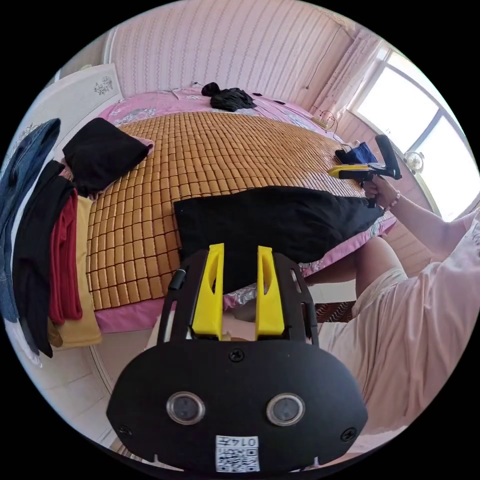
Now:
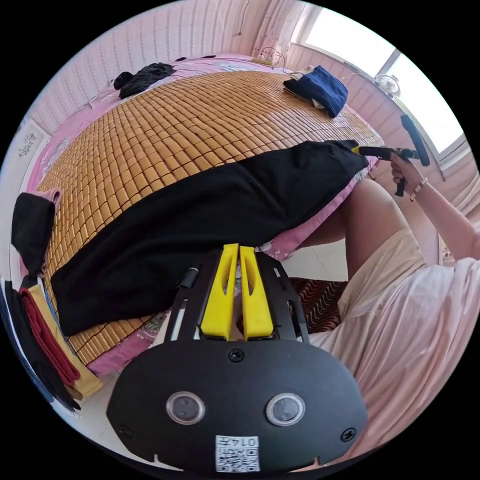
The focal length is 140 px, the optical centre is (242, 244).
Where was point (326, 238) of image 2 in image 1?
[340, 276]
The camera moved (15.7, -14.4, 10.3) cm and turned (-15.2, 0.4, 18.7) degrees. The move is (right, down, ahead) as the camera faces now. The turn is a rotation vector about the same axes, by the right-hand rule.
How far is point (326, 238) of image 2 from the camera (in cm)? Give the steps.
Match in image 1: (340, 276)
Lens distortion: too large to triangulate
Estimated depth ≈ 55.3 cm
